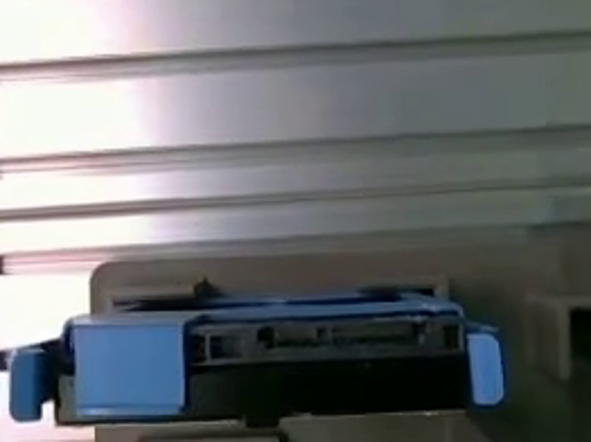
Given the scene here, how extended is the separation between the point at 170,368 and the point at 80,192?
0.178 meters

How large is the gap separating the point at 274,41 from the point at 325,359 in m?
0.191

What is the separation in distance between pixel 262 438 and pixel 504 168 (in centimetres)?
14.8

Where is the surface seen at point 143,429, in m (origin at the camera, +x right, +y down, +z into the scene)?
(-0.061, 0.084, 0.361)

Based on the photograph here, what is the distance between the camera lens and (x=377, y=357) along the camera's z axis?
215 mm

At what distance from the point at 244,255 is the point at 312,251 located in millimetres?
28

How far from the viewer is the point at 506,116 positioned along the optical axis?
37.1 centimetres

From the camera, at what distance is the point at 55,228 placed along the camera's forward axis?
0.372 m

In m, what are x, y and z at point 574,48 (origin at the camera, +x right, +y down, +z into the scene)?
(0.116, -0.072, 0.371)

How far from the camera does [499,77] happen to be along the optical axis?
37.1 cm

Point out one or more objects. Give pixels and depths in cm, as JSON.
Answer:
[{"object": "disk", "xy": [260, 359], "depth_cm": 21.6}]

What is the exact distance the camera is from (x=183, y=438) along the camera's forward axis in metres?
0.356

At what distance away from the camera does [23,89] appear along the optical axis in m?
0.373

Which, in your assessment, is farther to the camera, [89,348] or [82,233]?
[82,233]

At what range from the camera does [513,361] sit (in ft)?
1.192

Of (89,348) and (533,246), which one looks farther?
(533,246)

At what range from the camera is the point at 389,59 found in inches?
14.66
